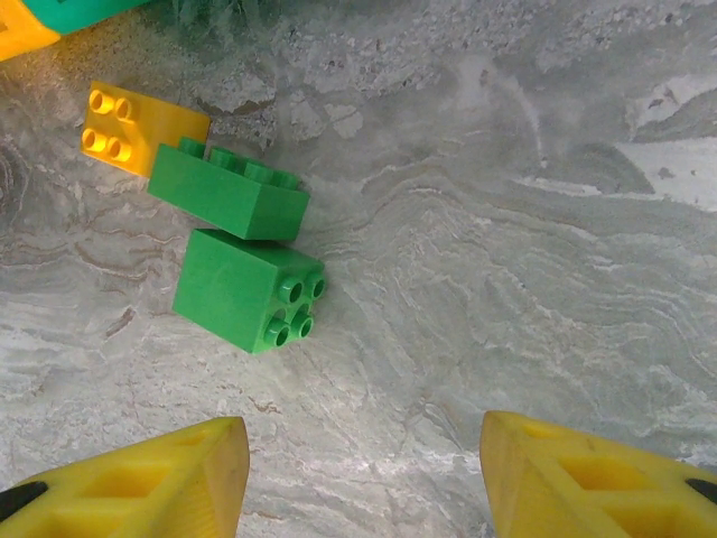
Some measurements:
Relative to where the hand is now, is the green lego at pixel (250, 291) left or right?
Left
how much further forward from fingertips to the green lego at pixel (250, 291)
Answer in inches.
Approximately 2.3 in
